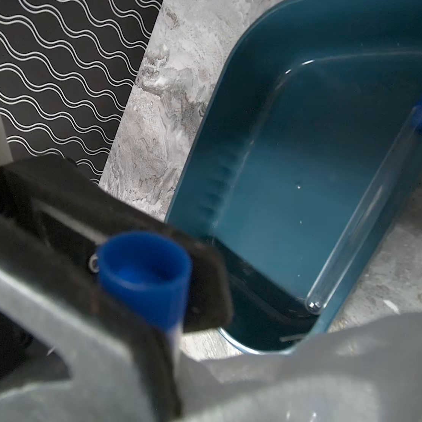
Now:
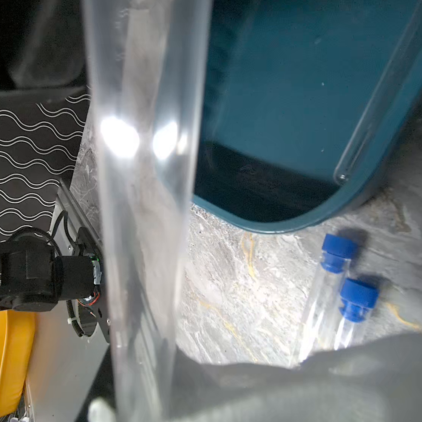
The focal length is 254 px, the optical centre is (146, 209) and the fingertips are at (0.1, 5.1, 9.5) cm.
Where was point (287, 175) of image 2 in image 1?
[269, 284]
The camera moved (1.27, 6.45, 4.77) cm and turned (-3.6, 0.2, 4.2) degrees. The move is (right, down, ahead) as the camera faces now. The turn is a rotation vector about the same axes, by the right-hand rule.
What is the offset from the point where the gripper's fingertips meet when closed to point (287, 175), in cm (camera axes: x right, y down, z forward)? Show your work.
Match in image 1: (269, 284)
Lens distortion: small, but non-square pixels can throw off triangulation
Depth by eye ≈ 18.3 cm
Right of the camera ≈ 10.2 cm
Down from the camera ≈ -2.3 cm
From the fingertips = (right, down, depth) − fingertips = (10.2, -2.3, 18.3) − (0.1, 5.1, 9.5) = (10.1, -7.4, 8.8) cm
Would closing now pinch that exact spot? no
